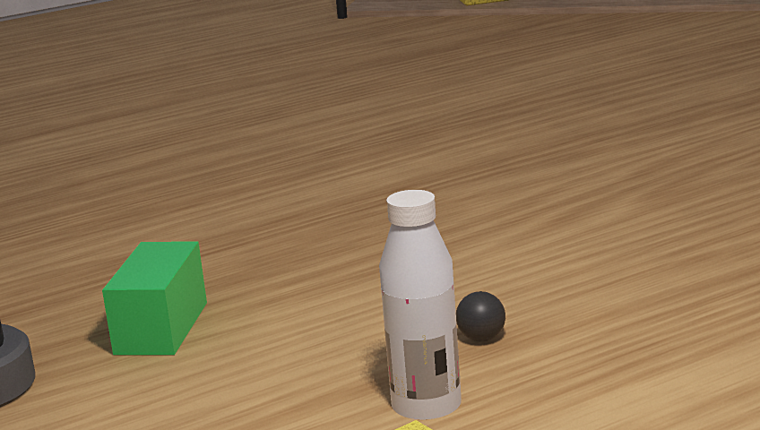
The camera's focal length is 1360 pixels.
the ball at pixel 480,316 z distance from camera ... 37.7 inches
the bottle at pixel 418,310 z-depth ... 33.6 inches
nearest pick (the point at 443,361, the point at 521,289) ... The point at 443,361
